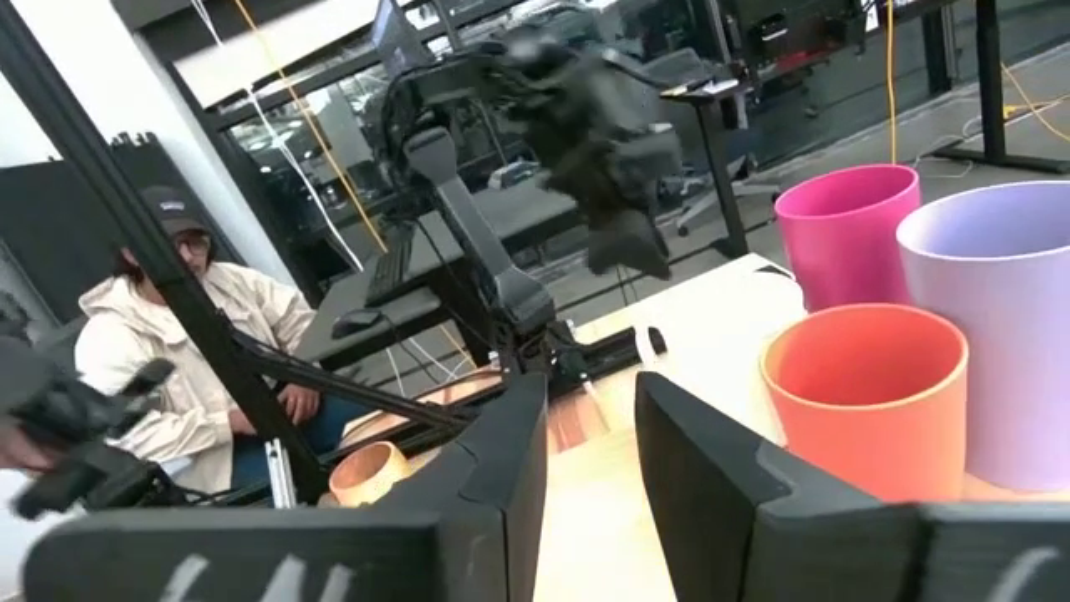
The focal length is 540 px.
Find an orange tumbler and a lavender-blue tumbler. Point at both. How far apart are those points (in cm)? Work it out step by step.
Orange tumbler: at (863, 367), depth ~ 26.7 cm
Lavender-blue tumbler: at (987, 239), depth ~ 26.6 cm
Offset in the image plane ~ 8.8 cm
Depth offset = 26.7 - 26.6 = 0.1 cm
Straight-line distance = sqrt(offset in the image plane**2 + depth offset**2) = sqrt(8.8**2 + 0.1**2) = 8.8 cm
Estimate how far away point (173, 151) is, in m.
3.33
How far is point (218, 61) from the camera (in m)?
3.35
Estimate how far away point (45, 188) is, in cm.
288.0
